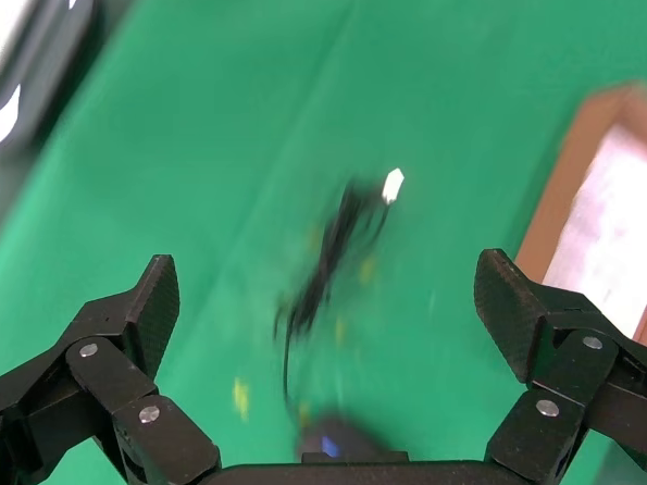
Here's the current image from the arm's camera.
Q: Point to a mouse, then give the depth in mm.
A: (337,442), 412 mm
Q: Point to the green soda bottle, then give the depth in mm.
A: no green soda bottle in this image
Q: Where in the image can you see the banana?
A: not in the image
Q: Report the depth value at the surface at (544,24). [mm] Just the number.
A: 461
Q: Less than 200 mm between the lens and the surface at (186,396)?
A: no
